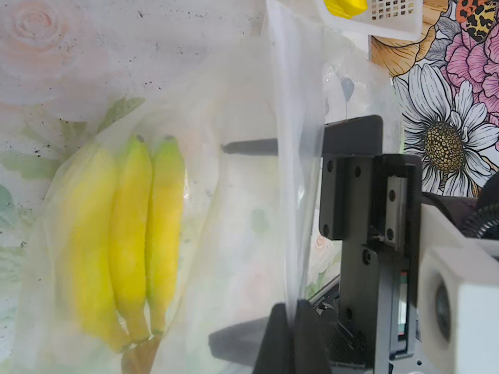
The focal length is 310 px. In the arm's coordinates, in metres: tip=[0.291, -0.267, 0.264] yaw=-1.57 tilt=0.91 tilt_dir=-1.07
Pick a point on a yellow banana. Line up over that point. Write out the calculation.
Yellow banana: pixel (128, 236)
Going straight down, the gripper lands at: (66, 192)
Error right in the image ≈ 0.020 m
Error up in the image ≈ -0.023 m
Image right, in the arm's axes = (cos(yaw), sin(yaw)) = (cos(-1.57), sin(-1.57)) = (0.001, -1.000)
Image up, in the arm's axes = (-sin(yaw), cos(yaw)) = (1.000, 0.001)
Move = error right * image right + error up * image up = 0.020 * (0.001, -1.000) + (-0.023) * (1.000, 0.001) = (-0.023, -0.020) m
Target = tip + move = (0.291, -0.267) + (-0.023, -0.020) = (0.268, -0.287) m
Length of the move = sqrt((-0.023)^2 + (-0.020)^2) = 0.030 m
Already lined up (within 0.02 m)? 0.030 >= 0.02, so no
